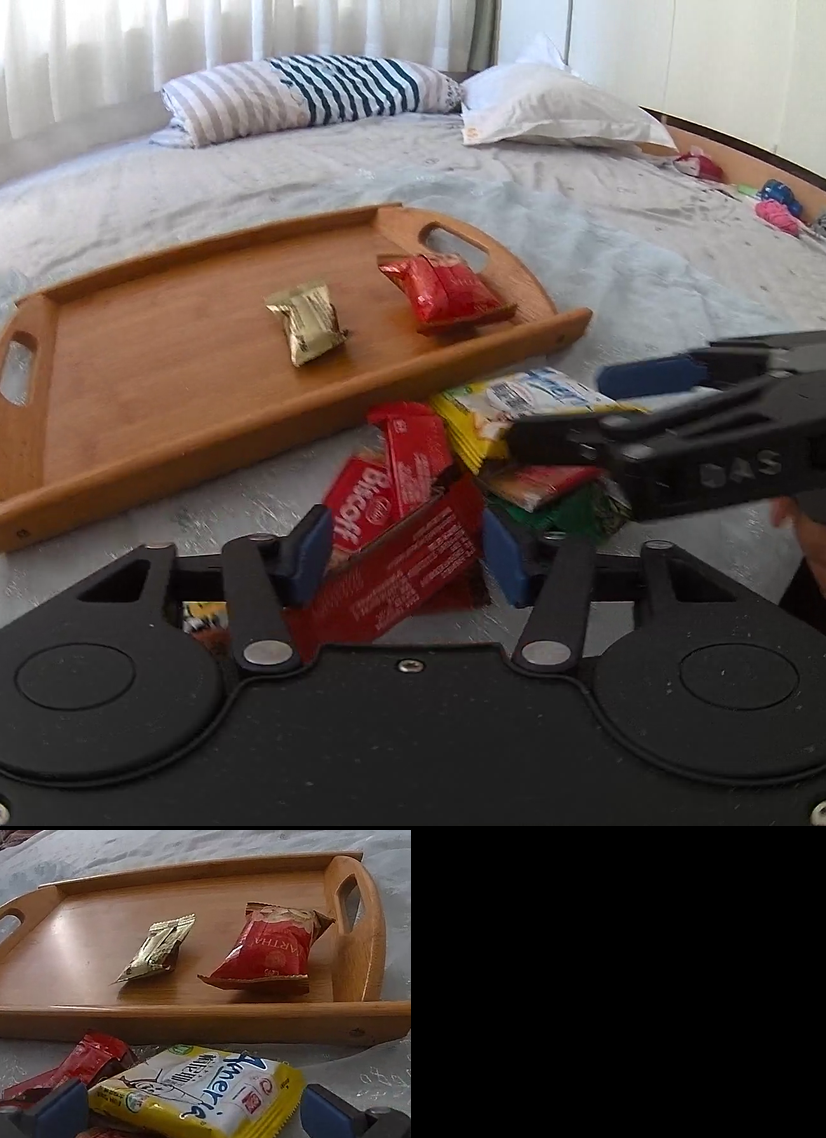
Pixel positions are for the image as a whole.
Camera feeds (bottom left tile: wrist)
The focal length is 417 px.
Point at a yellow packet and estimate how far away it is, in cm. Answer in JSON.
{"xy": [200, 1096], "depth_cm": 15.7}
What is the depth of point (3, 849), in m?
1.025
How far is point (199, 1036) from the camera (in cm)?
22.1
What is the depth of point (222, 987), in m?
0.246
